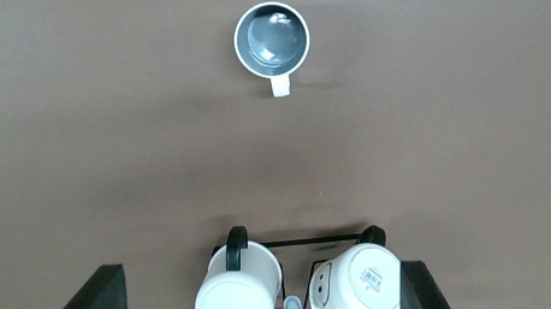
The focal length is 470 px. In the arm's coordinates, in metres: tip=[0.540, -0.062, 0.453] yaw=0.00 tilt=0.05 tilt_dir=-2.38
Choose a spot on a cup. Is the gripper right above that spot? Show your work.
Cup: at (271, 33)
Going straight down, the gripper lands at: (295, 95)
Gap right in the picture ≈ -0.029 m
Gap up in the picture ≈ 0.080 m
Picture right, in the arm's axes = (cos(yaw), sin(yaw)) = (cos(0.00), sin(0.00)) = (1.000, 0.000)
Picture up, in the arm's axes = (-sin(yaw), cos(yaw)) = (0.000, 1.000)
Move = gap right × picture right + gap up × picture up = -0.029 × (1.000, 0.000) + 0.080 × (0.000, 1.000) = (-0.029, 0.080) m
New position = tip + move = (0.540, -0.062) + (-0.029, 0.080) = (0.511, 0.018) m
Length of the move = √((-0.029)² + 0.080²) = 0.085 m
Lined up (within 0.02 m)? 0.085 ≥ 0.02, so no
